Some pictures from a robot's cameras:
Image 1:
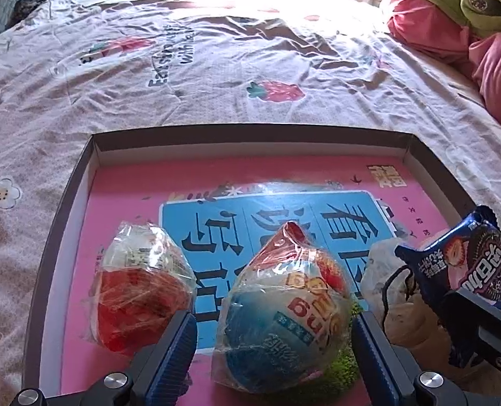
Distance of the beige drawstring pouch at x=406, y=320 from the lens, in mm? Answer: 127 mm
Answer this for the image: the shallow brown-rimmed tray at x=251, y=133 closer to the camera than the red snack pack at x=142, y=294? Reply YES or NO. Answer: NO
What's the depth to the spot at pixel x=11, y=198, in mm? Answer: 203 mm
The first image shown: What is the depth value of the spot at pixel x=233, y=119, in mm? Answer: 324 mm
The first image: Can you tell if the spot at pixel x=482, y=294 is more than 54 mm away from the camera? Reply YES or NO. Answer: YES
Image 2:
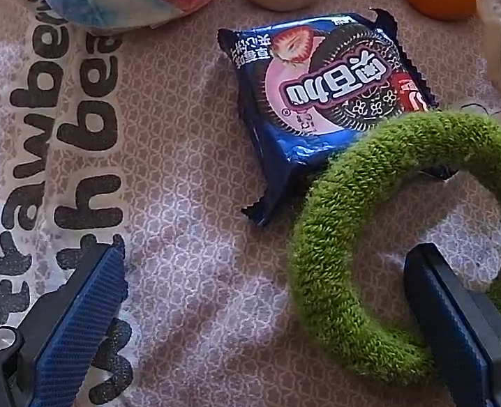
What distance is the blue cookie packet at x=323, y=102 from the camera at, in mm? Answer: 123 mm
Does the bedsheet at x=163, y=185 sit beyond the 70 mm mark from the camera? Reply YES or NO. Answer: YES
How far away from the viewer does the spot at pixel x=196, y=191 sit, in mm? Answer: 134 mm
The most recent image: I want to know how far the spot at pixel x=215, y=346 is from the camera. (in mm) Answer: 114 mm
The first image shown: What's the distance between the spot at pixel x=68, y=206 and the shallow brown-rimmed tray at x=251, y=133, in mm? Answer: 157 mm
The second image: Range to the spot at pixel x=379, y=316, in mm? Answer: 114 mm
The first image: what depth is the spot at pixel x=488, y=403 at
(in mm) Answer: 55 mm
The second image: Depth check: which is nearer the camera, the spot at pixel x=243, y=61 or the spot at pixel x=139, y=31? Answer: the spot at pixel x=243, y=61
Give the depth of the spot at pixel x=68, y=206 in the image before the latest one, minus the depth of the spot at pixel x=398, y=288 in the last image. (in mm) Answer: 69 mm
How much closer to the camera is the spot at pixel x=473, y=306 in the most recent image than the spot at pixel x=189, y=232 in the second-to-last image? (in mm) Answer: 124 mm
